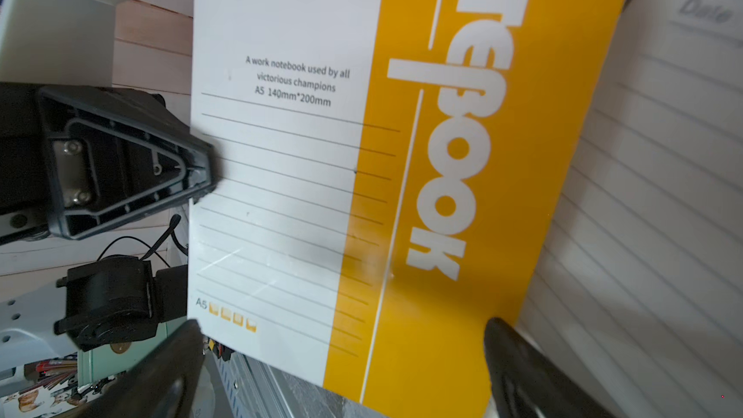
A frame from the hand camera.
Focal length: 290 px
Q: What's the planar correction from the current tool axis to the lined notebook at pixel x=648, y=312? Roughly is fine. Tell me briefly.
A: Go 9 centimetres right and 1 centimetre up.
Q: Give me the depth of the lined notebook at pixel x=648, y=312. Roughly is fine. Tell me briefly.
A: 9 centimetres from the camera.
